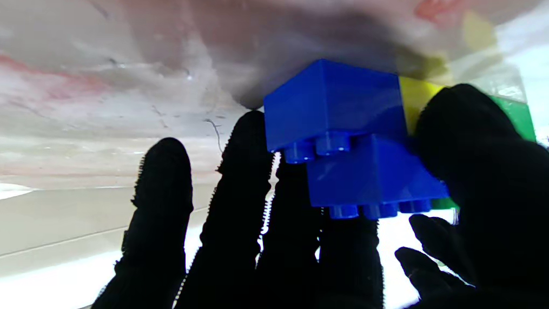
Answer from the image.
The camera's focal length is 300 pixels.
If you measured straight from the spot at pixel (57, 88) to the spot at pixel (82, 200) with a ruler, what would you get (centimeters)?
33.9 centimeters
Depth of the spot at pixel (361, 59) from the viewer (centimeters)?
7.5 centimeters
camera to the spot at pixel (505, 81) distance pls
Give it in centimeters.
10.5 centimeters
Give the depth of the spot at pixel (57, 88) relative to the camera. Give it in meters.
0.083 meters
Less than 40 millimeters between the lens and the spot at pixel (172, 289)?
no
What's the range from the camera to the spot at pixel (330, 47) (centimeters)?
7.2 centimeters
